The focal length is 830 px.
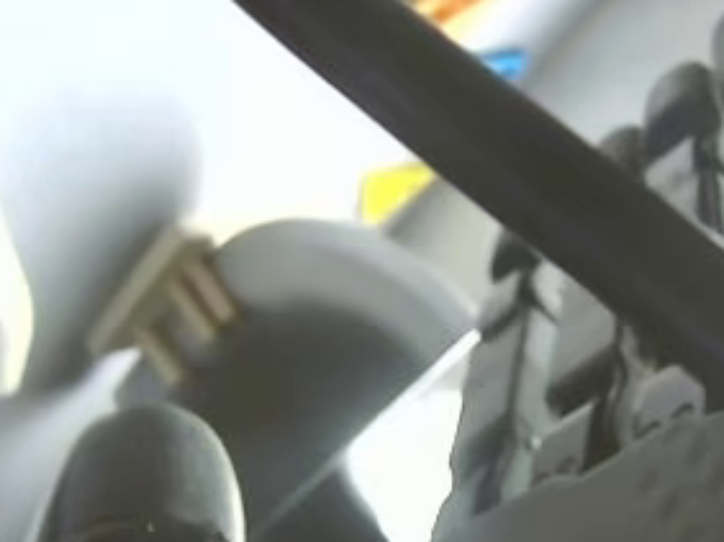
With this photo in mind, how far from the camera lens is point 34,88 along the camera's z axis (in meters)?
0.297

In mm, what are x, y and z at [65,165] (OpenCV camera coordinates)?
(-109, -39, 341)

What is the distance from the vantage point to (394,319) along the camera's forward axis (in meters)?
0.383

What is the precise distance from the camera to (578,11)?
449 millimetres

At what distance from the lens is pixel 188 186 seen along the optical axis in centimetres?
40.0

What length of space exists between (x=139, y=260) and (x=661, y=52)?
0.956 ft

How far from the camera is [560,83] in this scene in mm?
472

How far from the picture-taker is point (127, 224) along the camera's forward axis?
0.401m

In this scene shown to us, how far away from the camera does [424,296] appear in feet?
1.227

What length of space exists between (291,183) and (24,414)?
0.222m

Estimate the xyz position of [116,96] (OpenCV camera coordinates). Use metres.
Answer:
(-0.086, -0.062, 0.322)

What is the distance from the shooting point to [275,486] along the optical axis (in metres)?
0.424

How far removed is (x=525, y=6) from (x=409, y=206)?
152 millimetres

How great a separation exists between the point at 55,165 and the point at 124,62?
0.054 metres

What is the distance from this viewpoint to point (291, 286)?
408mm

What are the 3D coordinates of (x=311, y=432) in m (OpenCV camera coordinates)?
(-0.023, 0.079, 0.411)
